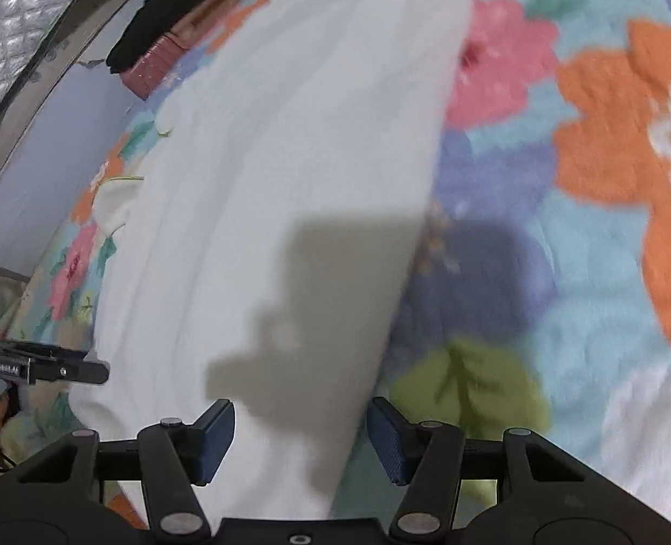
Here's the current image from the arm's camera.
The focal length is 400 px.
How far is pixel (332,204) from where the picture was taken in m? Just the number.

0.206

how far is it pixel (6,140) to the black cloth at (165,13)
(in m) Just the number.

0.550

Not the pixel distance, the real one: how far is pixel (179,120) from pixel (601,304) in m? Just the number.

0.421

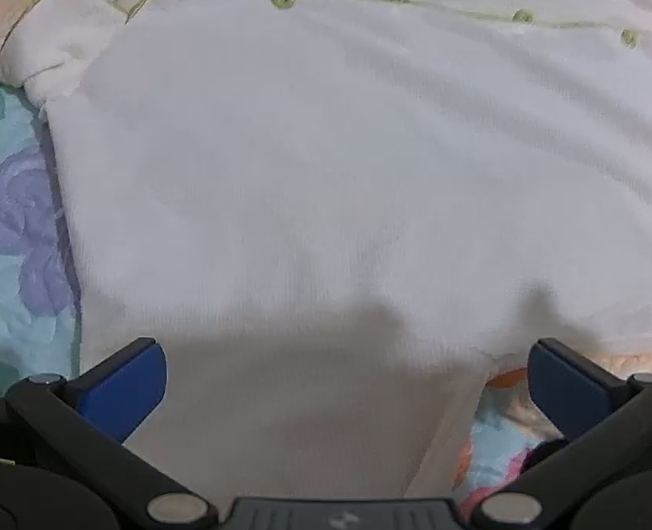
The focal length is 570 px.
How far is pixel (75,94) from where the picture was taken in m? Just the number.

0.350

how far is it pixel (131,69) to the cream button-up shirt at (409,166)
(in m) Just the number.

0.199

Not the pixel distance, the real one: how far is pixel (421,473) from pixel (75,94) in m? Just the number.

0.316

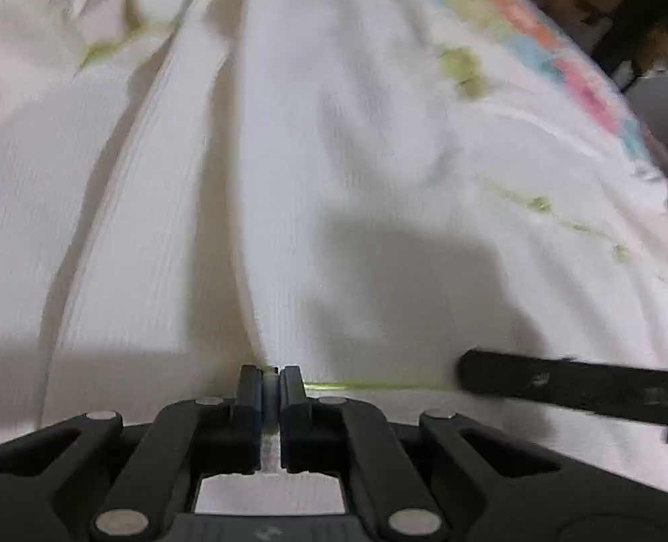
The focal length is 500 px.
How far is the white ribbed garment at (325,170) from where the picture was taken in m? Just the number.

0.238

how far is it the white ribbed garment at (325,170) to pixel (233,129)
(in m) Just the number.

0.049

Not the pixel distance, the real one: how far is pixel (67,245) from pixel (565,352) in m? Just the number.

0.271

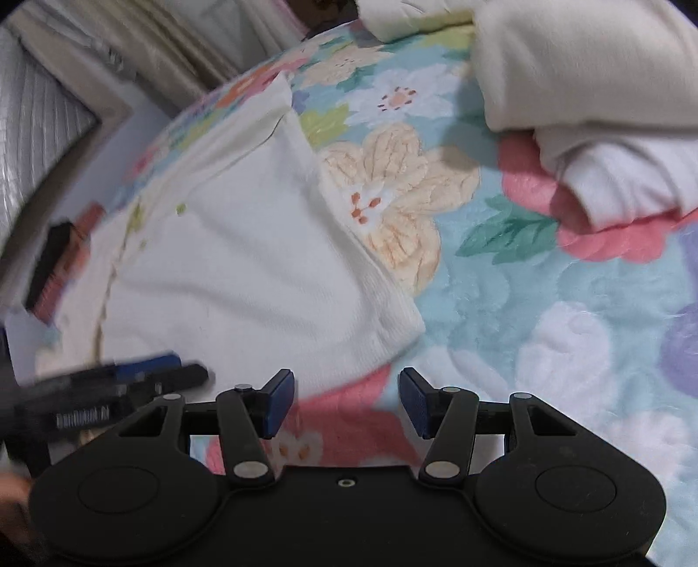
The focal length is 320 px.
How far is the wall at (81,169) from where the picture was taken in m? Just the number.

0.967

how far is it the wall at (81,169) to pixel (437,306)
(in m) Just the number.

1.532

Not the pixel distance, the real one: how far is pixel (525,347) from pixel (488,300) in m? Just the number.

0.032

